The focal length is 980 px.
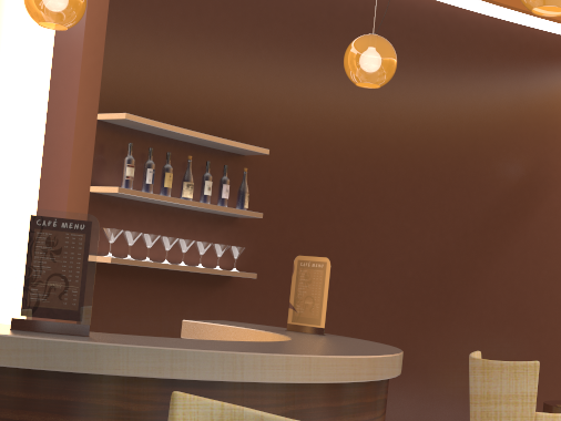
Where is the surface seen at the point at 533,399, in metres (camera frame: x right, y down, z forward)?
(1.67, 1.24, 6.32)

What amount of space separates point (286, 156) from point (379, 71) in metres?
2.01

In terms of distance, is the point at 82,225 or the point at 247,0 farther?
the point at 247,0

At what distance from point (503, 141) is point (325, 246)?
78.8 inches

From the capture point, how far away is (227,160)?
6.99 metres

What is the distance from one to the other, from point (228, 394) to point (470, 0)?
579cm

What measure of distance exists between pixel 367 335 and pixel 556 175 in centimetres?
235

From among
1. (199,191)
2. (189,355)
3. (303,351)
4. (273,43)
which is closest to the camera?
(189,355)

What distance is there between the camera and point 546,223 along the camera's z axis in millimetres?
8576

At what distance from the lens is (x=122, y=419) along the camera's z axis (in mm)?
3184

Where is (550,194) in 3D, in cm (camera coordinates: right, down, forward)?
(239, -15, 860)

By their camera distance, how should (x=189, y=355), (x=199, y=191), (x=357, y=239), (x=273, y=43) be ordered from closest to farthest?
(x=189, y=355) < (x=199, y=191) < (x=273, y=43) < (x=357, y=239)

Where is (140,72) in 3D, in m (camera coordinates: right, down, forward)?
(-0.89, -0.87, 6.43)

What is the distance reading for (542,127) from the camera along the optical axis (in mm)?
8589

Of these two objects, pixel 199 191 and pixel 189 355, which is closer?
pixel 189 355

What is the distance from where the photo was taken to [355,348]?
422cm

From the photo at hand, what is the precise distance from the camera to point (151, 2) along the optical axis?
21.3ft

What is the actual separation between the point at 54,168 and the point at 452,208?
3211 mm

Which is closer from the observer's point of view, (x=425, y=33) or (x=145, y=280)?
(x=145, y=280)

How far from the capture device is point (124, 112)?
634 centimetres

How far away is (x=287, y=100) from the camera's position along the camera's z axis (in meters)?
7.34

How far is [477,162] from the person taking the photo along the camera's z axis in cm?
831

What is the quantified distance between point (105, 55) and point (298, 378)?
3.36 m
